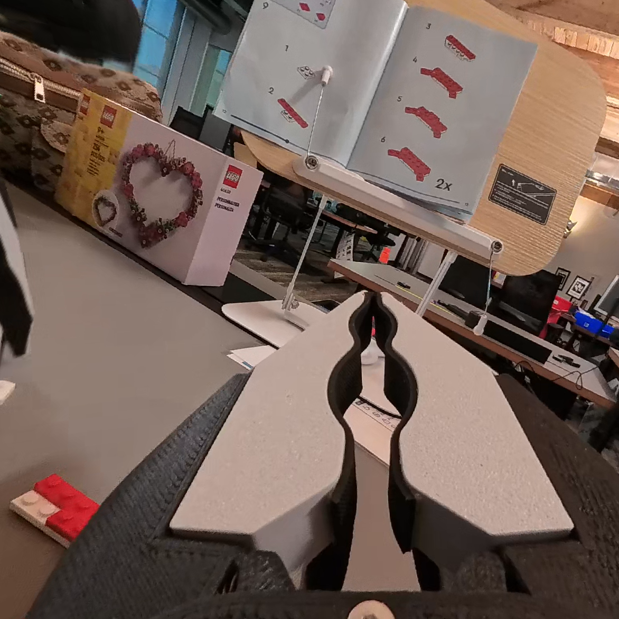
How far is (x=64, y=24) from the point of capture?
188 millimetres

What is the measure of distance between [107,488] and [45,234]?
36.0 centimetres

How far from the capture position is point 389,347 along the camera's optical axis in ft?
0.340

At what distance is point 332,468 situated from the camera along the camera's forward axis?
0.240 ft

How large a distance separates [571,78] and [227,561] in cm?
53.4

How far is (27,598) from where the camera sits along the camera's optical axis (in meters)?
0.149

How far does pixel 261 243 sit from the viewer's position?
196.34 inches

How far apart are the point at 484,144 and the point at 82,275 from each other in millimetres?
374

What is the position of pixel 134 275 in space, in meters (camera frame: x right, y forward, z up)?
(-0.167, 0.458, 0.032)

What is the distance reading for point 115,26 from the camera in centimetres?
19.0

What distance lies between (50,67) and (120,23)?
1.718 feet

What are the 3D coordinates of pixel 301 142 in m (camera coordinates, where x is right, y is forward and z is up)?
(-0.003, 0.401, 0.150)

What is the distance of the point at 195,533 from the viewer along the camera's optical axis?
0.066 m

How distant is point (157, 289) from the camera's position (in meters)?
0.446

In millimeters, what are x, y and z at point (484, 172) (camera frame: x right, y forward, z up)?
(157, 365, 121)

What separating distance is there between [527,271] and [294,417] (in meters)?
0.408

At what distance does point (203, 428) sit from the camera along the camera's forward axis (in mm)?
86

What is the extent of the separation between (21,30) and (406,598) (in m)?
0.265
